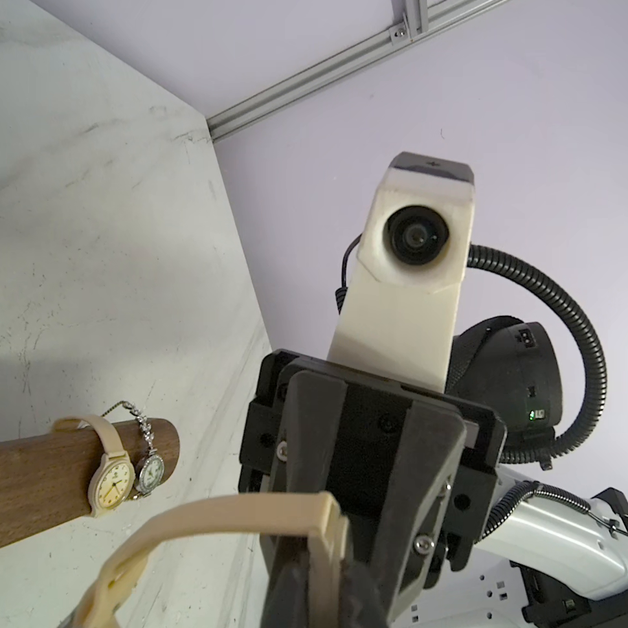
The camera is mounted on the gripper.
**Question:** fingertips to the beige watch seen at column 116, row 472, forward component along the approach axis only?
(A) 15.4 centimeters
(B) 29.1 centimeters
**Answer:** (A) 15.4 centimeters

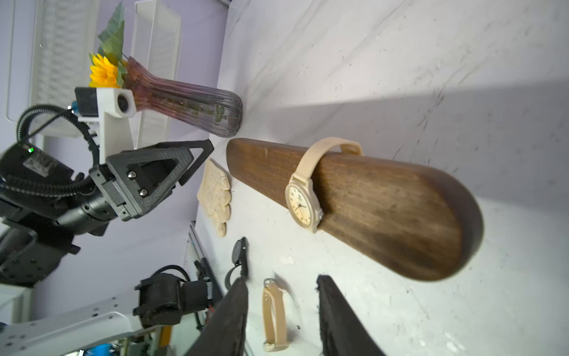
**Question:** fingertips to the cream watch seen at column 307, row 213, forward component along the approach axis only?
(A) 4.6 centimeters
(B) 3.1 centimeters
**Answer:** (A) 4.6 centimeters

